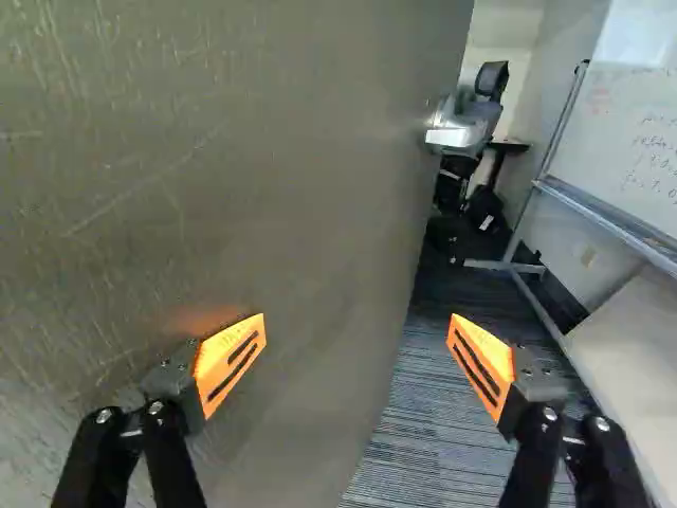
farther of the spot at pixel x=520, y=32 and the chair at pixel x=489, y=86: the spot at pixel x=520, y=32
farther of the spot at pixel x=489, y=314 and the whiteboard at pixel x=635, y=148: the spot at pixel x=489, y=314
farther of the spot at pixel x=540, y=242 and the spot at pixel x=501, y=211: the spot at pixel x=501, y=211
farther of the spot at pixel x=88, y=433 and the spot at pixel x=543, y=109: the spot at pixel x=543, y=109
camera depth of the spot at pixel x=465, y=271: 6.0 ft
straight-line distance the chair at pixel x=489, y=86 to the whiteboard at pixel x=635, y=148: 3.1 ft
